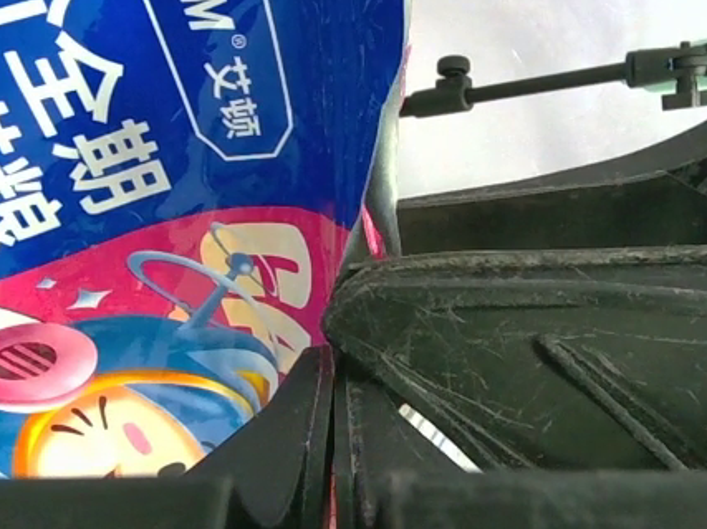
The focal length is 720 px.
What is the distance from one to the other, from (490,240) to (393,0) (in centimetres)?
6.7

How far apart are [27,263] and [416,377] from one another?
0.294 ft

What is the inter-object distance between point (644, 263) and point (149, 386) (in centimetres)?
11.6

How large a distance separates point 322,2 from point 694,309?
3.12 inches

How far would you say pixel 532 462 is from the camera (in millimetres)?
125

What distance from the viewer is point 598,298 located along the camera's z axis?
11.1 centimetres

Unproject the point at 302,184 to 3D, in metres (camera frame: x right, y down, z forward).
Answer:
(-0.010, -0.016, 0.145)

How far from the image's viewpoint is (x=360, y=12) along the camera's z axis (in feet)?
0.384

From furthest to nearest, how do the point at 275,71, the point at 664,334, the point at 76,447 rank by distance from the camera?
the point at 76,447
the point at 275,71
the point at 664,334

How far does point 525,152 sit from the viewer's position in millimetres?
681

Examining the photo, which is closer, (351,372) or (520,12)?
(351,372)

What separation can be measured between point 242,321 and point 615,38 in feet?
1.723

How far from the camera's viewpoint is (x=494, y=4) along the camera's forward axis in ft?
2.032

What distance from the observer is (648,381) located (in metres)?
0.115

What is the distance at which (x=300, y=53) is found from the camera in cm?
13.2

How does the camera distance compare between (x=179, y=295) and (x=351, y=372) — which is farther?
(x=179, y=295)

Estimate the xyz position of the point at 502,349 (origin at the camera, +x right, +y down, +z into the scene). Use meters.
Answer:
(0.024, 0.014, 0.117)

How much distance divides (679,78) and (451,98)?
140 mm

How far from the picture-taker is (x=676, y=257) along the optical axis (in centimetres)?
11.7

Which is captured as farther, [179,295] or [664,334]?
[179,295]

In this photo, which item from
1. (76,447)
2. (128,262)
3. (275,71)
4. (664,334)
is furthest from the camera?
(76,447)

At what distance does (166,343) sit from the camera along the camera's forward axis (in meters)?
0.167

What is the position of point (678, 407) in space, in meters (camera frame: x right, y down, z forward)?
(0.053, 0.023, 0.117)
